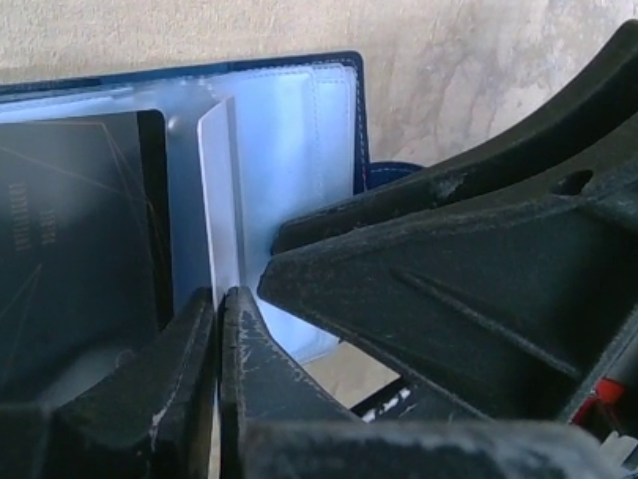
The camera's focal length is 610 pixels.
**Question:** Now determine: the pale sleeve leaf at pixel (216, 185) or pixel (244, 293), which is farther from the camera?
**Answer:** the pale sleeve leaf at pixel (216, 185)

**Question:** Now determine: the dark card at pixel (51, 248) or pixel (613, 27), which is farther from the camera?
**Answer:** pixel (613, 27)

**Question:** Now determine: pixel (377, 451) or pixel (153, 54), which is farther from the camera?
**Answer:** pixel (153, 54)

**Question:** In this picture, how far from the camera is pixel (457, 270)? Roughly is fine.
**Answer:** 6 inches

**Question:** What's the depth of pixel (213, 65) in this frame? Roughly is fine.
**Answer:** 7 inches

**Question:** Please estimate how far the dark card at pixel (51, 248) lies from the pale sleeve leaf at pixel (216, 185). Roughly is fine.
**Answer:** 2 inches

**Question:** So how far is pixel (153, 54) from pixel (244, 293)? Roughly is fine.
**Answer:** 3 inches

